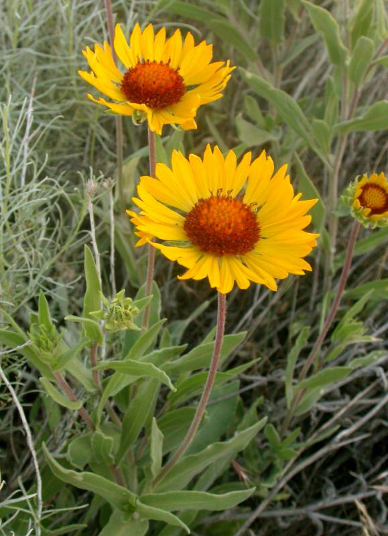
How wide does the green flower stem at x=330, y=316 measure in centimeters? Answer in a sentence.
I'd say 0.3cm.
Before I do anything, I need to know how wide the red-orange center disc at x=222, y=226 is. Measure in centimeters. Tell me briefly.
3.0cm wide.
I'd like to know which is nearer the camera: the red-orange center disc at x=222, y=226 or the green flower stem at x=330, y=316. Answer in a sentence.
The red-orange center disc is closest.
